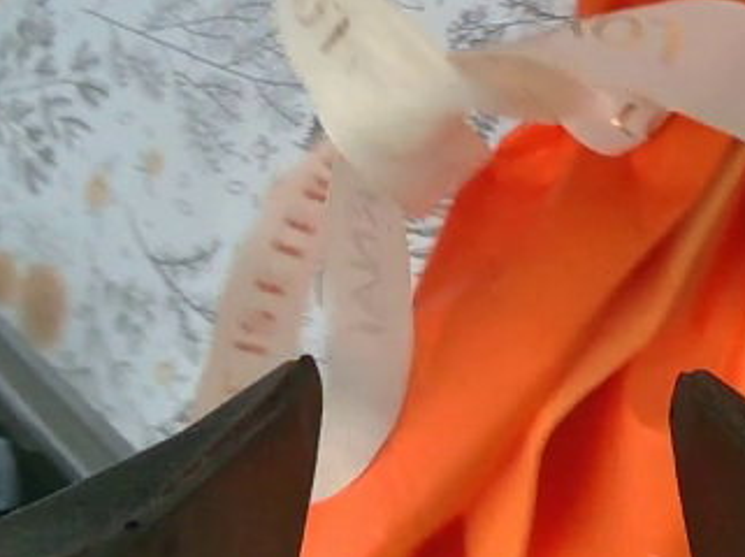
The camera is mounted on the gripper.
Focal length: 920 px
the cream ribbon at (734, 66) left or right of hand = right
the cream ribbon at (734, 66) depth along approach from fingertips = 6 centimeters
